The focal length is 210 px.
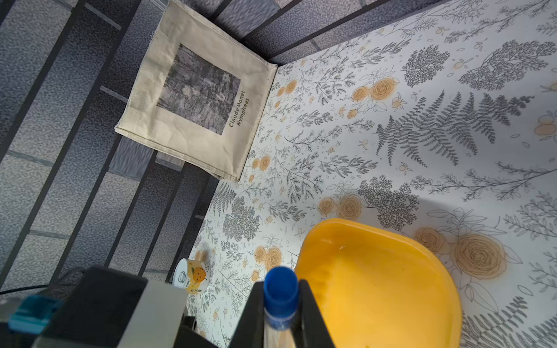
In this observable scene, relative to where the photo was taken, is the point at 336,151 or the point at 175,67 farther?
the point at 175,67

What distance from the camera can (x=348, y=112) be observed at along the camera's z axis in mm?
385

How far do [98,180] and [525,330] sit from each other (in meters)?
0.774

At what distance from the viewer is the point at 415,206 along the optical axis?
0.849 feet

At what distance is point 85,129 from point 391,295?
0.706 metres

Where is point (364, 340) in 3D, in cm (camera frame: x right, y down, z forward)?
(10.1, 18.3, 24.7)

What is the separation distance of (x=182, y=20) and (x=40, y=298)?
1.928ft

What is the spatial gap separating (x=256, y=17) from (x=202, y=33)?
0.488 ft

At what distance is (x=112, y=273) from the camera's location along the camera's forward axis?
0.091 m

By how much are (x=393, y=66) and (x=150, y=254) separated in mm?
764

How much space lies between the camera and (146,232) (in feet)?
2.059

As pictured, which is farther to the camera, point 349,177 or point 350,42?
point 350,42

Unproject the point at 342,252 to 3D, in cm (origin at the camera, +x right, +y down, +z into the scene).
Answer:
(9.1, 10.3, 29.9)

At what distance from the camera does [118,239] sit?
0.587 m

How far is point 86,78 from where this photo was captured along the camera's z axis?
0.506 metres

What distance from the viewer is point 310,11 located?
46.5cm

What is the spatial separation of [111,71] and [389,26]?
2.125 ft

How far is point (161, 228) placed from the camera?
0.653m

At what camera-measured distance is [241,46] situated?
605 millimetres

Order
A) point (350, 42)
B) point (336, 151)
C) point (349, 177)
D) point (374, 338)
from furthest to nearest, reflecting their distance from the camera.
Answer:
point (350, 42)
point (336, 151)
point (349, 177)
point (374, 338)

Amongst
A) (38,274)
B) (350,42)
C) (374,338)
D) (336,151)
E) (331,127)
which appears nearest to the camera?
(374,338)

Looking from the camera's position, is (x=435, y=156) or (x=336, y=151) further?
(x=336, y=151)

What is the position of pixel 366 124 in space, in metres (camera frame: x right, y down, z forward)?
(0.146, -0.076, 0.348)
